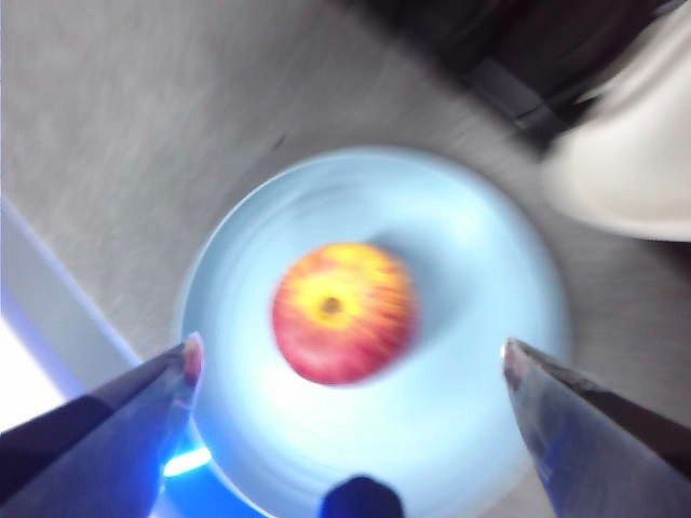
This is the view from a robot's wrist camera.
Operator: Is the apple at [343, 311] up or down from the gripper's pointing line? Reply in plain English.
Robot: In the gripper's own frame, the vertical direction toward the apple at [343, 311] is down.
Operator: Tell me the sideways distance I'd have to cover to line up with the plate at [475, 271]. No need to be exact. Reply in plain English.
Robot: To be in line with the plate at [475, 271], the fingertips should slide 3 in right.
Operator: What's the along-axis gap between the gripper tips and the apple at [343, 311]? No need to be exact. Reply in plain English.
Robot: Depth-wise, along the approach, the apple at [343, 311] lies in front of the fingers by 3 in.
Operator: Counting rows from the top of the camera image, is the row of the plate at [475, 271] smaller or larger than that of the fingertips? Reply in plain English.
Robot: The row number is smaller for the plate at [475, 271].
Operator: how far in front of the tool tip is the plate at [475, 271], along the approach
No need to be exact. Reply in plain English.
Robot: The approach-axis offset between the TCP and the plate at [475, 271] is 5 in.
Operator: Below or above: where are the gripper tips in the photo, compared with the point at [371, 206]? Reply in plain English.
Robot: In the photo, the gripper tips are below the point at [371, 206].
